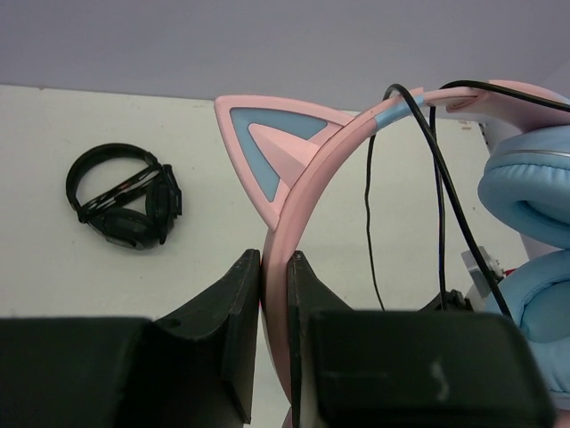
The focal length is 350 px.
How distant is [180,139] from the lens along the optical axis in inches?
26.77

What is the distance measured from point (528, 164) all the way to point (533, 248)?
78.3 centimetres

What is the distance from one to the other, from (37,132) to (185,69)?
0.941ft

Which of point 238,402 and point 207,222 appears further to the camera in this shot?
point 207,222

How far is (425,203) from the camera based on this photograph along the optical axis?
0.77m

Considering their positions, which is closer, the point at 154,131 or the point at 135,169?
the point at 135,169

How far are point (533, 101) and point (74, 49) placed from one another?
68.9 cm

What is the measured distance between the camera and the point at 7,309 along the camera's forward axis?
502 mm

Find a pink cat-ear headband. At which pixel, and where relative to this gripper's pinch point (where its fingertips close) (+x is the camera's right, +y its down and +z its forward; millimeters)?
(303, 169), offset (12, -35, -15)

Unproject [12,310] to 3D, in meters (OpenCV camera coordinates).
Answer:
(-0.402, 0.135, 0.504)

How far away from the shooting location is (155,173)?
23.59 inches

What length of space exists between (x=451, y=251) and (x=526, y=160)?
62.7 centimetres

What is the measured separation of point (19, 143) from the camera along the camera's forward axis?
1.965 feet

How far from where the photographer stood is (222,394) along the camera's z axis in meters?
0.07

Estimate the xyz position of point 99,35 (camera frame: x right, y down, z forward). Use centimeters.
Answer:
(-31.3, -30.5, 57.2)

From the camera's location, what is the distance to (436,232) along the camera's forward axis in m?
0.74

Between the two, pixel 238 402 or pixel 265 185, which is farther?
pixel 265 185

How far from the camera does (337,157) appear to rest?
13.5 centimetres
